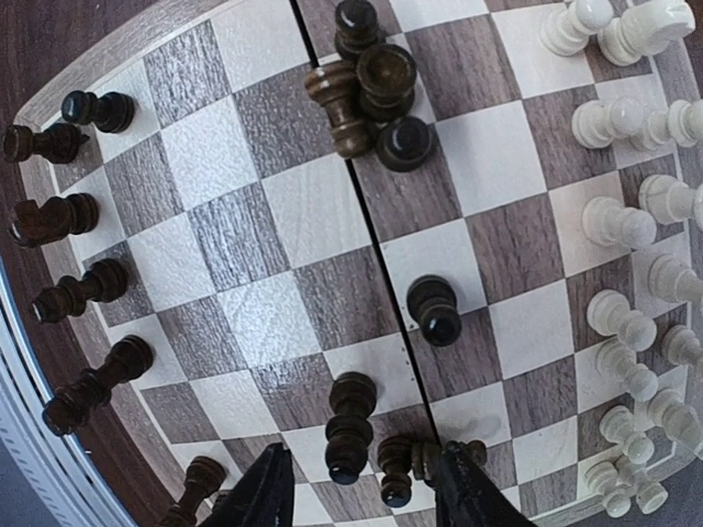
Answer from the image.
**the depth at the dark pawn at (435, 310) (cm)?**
About 9.4 centimeters.

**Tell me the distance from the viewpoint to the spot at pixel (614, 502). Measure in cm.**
About 11.0 centimeters.

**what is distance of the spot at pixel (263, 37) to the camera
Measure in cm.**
About 10.3 centimeters.

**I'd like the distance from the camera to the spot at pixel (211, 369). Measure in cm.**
About 13.2 centimeters.

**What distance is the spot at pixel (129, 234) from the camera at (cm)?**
About 12.2 centimeters.

